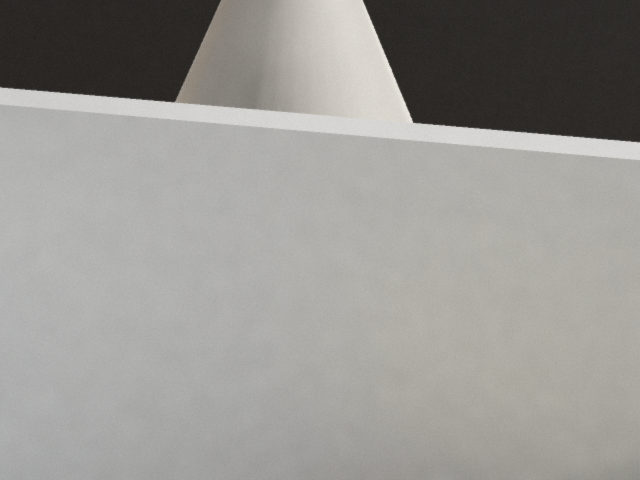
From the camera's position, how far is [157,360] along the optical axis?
1.112 ft

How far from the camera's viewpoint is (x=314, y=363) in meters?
0.33

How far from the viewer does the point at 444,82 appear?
2.097 ft

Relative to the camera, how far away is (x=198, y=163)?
29.6 centimetres

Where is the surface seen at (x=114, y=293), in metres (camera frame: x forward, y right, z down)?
(0.326, -0.057, 0.015)

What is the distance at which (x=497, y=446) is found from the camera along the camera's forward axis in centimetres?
34.3

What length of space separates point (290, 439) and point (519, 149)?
0.395ft

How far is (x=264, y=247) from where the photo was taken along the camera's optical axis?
0.31 meters

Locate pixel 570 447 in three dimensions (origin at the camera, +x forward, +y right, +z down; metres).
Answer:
(0.340, 0.072, 0.060)

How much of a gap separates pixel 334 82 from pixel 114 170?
0.06 metres

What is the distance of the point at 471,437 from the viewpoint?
0.34 metres

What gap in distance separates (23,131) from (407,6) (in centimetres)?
35.8

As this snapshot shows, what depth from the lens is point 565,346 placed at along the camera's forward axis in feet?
1.04

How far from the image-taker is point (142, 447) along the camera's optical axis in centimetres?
36.1

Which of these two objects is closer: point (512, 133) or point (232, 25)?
point (512, 133)

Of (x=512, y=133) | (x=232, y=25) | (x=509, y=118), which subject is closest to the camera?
(x=512, y=133)

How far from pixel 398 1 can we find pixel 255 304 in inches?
13.22

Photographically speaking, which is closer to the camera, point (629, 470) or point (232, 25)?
point (232, 25)

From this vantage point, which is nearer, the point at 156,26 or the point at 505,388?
the point at 505,388

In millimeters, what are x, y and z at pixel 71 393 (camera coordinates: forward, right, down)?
(351, -74, 46)

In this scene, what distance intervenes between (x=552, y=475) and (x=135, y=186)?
5.88 inches

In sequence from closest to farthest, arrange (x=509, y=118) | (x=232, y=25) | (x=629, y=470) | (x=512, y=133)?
(x=512, y=133), (x=232, y=25), (x=629, y=470), (x=509, y=118)

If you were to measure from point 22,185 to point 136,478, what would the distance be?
0.11 meters
